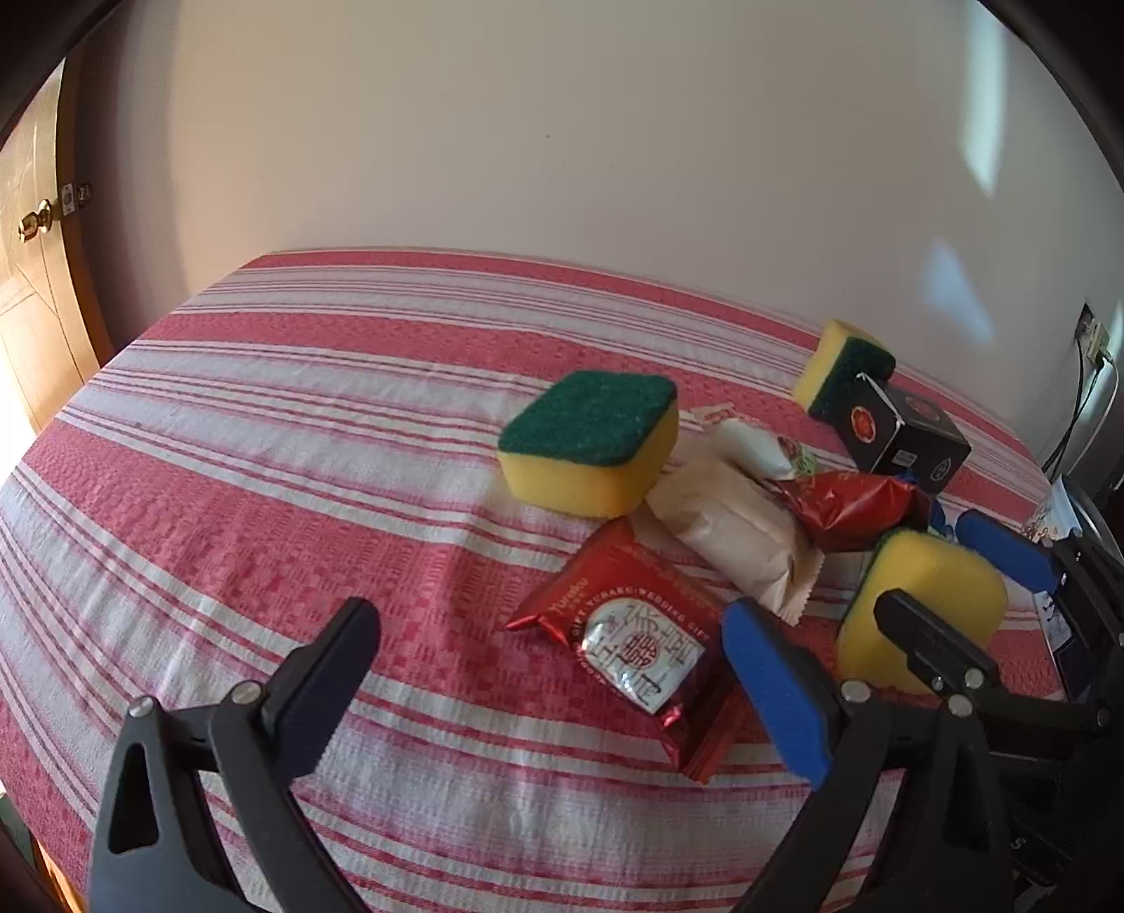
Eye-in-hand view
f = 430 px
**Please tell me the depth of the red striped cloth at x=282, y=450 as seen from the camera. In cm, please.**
17.6cm.

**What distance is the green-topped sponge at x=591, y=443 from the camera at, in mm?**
Approximately 157mm.

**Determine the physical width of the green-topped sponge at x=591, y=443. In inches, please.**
Somewhere near 2.8in.

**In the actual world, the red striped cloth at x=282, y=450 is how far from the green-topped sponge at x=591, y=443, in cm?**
approx 14.4cm

